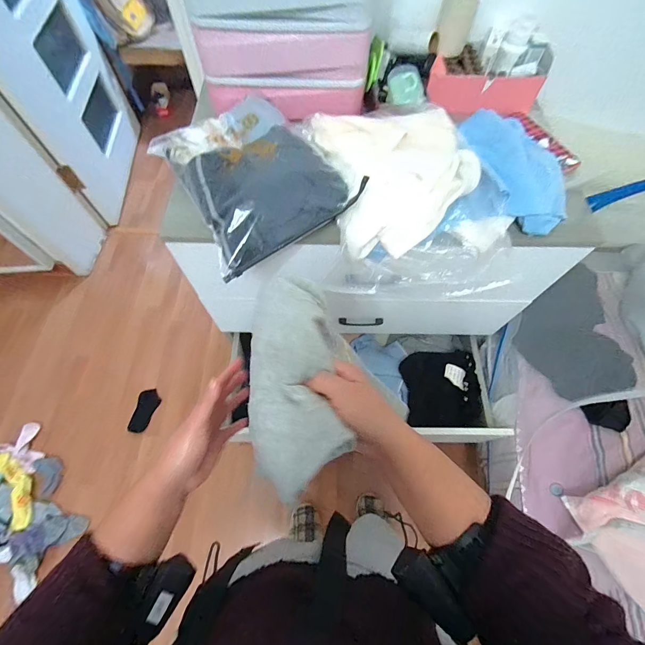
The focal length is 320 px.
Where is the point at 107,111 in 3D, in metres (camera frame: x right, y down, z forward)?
(-1.154, -1.131, 1.738)

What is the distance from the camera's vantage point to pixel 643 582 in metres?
0.681

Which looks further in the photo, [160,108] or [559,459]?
[160,108]

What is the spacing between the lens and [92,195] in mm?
1666

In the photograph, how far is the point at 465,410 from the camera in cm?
93.8

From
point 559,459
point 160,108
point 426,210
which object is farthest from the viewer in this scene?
point 160,108

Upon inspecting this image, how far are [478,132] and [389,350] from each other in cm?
60.2

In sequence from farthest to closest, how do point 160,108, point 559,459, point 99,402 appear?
point 160,108 > point 99,402 > point 559,459

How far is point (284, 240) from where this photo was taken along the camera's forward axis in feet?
1.717

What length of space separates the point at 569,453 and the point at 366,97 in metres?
0.989

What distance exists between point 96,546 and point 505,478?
0.926m

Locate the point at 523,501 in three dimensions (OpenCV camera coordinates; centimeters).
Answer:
(50.7, 44.9, 81.6)

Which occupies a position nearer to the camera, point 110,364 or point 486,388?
point 486,388

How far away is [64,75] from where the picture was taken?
4.739ft

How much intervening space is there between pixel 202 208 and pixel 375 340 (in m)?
0.708

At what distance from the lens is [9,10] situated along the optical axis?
1.200 m

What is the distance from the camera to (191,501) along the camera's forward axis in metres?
1.085

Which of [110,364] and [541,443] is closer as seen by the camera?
[541,443]

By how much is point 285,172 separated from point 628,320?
109.9cm

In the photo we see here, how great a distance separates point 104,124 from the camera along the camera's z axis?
1696mm

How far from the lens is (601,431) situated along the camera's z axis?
2.827 feet

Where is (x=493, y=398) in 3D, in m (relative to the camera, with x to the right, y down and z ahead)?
(0.493, 0.221, 0.937)

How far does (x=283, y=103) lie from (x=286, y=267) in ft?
1.081
